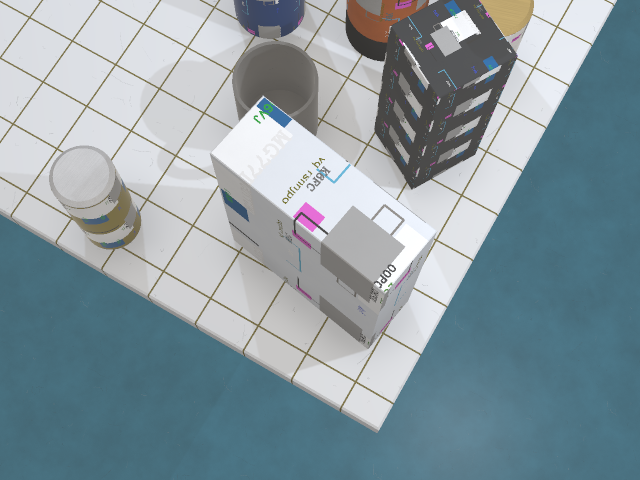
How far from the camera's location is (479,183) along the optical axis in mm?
941

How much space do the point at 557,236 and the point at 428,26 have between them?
999 mm

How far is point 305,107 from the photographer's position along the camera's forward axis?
2.804 feet

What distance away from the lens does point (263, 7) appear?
3.005ft

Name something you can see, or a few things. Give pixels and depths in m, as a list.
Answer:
- can [95,196]: 0.795 m

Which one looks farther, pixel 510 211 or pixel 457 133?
pixel 510 211

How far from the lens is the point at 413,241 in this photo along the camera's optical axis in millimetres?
691

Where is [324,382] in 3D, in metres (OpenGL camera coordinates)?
(0.004, -0.126, -0.889)

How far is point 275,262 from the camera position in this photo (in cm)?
87.0

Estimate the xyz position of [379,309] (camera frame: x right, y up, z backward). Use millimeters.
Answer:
(43, -51, -733)

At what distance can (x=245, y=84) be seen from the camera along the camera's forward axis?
91.2 centimetres

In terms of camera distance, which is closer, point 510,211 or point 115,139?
point 115,139

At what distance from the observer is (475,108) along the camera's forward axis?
812mm

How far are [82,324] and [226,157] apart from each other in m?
1.009

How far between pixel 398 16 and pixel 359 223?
0.274 meters

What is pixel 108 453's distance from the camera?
5.204 feet

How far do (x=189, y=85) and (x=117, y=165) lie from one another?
0.343 feet

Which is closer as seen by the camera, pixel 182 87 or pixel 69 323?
pixel 182 87
